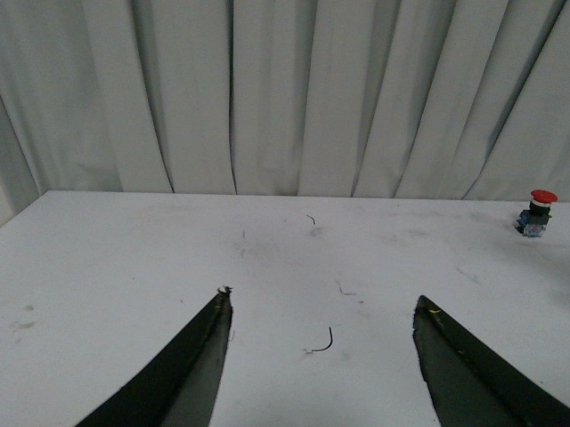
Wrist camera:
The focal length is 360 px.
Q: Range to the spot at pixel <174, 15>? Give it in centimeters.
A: 50.5cm
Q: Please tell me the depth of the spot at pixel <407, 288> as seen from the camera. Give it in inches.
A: 19.2in
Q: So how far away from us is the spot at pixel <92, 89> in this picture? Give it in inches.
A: 22.6in
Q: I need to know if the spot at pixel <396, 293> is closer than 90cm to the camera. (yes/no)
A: Yes
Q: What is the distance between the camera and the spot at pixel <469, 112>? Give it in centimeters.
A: 58.4cm
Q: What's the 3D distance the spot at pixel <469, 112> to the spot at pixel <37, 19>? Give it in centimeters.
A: 67.9cm
